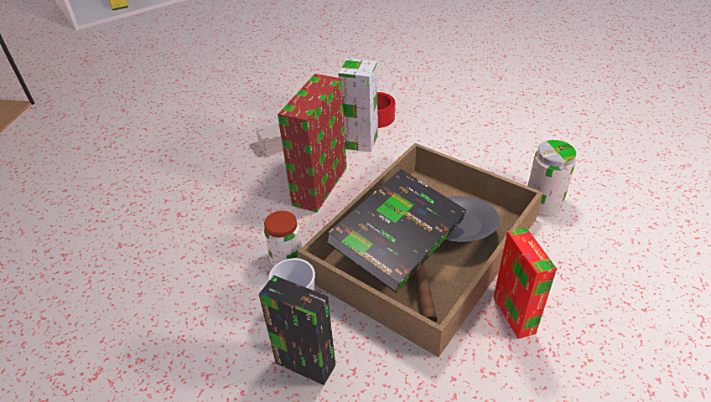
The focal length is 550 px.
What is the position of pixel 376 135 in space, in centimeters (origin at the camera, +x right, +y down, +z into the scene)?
(5.3, -16.4, 137.1)

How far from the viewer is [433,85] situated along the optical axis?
1557 mm

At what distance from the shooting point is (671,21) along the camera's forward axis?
179.8cm

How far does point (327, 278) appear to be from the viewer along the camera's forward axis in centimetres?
99.2

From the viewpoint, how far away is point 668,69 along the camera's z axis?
1574 millimetres

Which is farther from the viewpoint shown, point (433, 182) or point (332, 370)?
point (433, 182)

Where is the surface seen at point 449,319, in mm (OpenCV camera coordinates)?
(151, 190, 879)

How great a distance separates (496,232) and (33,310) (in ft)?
2.957

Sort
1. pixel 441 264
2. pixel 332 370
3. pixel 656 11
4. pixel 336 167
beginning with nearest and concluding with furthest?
pixel 332 370
pixel 441 264
pixel 336 167
pixel 656 11

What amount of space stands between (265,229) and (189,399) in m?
0.314

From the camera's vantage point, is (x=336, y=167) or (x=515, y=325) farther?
(x=336, y=167)

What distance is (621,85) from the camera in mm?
1520

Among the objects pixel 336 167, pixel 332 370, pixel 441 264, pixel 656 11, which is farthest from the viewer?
pixel 656 11

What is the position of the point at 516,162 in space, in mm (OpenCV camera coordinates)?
(376, -91, 1287)

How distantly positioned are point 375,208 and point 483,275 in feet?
0.762

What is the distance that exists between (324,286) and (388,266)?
142 millimetres

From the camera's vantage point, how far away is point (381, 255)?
961mm

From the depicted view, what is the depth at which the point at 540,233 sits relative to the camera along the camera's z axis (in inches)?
43.90

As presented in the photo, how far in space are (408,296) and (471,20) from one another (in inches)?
47.06

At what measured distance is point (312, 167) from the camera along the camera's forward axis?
1101 millimetres

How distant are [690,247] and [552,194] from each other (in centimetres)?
28.0

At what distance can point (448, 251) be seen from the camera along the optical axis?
3.554 feet
